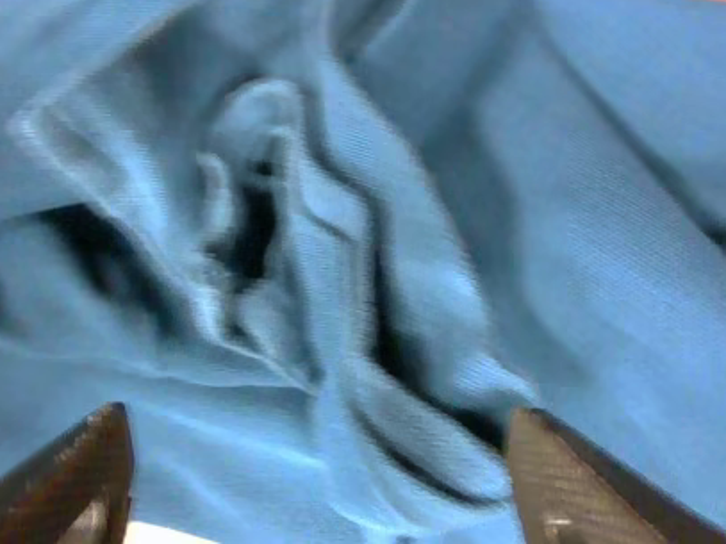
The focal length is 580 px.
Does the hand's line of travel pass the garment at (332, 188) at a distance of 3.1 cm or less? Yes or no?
Yes
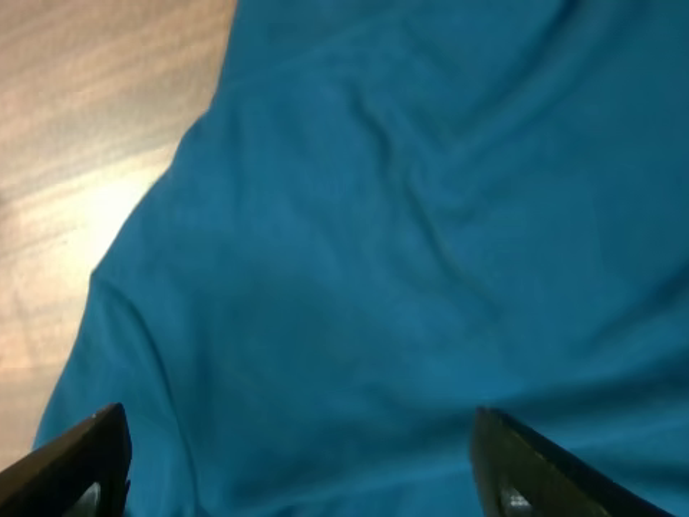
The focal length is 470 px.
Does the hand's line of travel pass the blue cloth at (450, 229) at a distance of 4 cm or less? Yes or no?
No
